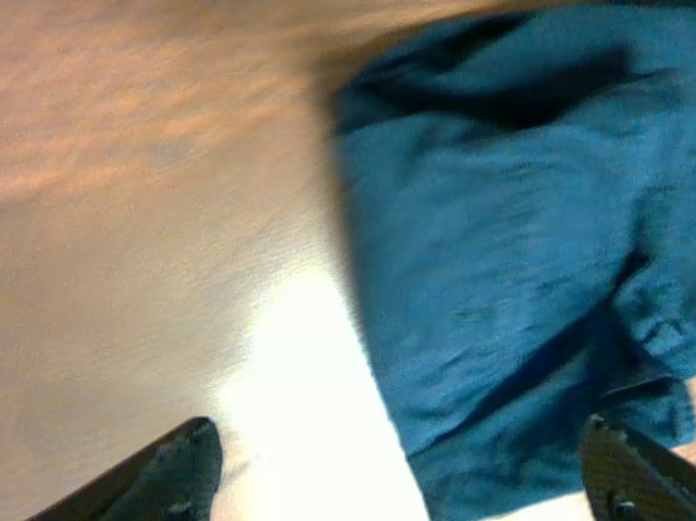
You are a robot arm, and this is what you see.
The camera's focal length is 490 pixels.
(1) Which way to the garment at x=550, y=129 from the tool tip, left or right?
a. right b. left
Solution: a.
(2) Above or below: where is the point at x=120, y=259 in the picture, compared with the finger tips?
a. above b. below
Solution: a.
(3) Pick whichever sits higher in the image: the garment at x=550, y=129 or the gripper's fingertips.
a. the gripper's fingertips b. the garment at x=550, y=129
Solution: b.
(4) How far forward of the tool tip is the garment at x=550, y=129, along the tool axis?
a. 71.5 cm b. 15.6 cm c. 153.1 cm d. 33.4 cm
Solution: b.
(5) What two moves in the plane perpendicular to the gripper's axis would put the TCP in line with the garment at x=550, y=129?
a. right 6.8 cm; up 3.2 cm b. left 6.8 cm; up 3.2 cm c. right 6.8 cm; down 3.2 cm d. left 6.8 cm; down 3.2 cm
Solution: a.
